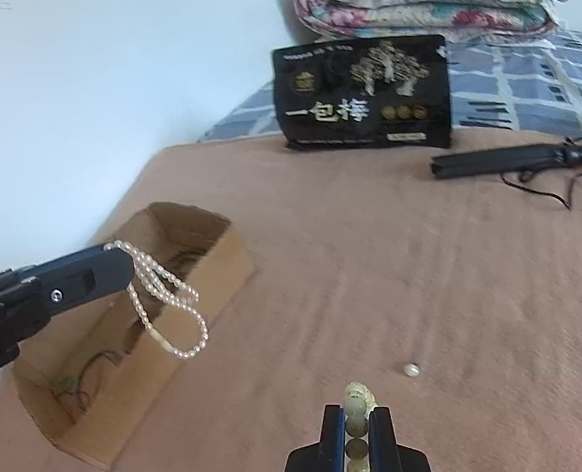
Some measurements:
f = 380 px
Guess how far point (575, 329) is from the lens. In millimetres, please. Return JSON. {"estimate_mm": 225}
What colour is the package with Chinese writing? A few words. Mostly black.
So how far away from us is point (495, 448) in this picture? In millimetres, please. Return JSON. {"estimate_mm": 186}
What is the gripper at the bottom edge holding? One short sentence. It is holding a string of pale greenish beads.
the single loose pearl seen at (412, 369) further from lens than point (265, 97)
Return JSON. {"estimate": false}
Estimate how far from the lens the pinkish-brown blanket seen at (563, 351) is. In millimetres, please. Return JSON. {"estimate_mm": 217}
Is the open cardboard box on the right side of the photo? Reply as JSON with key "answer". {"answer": "no"}
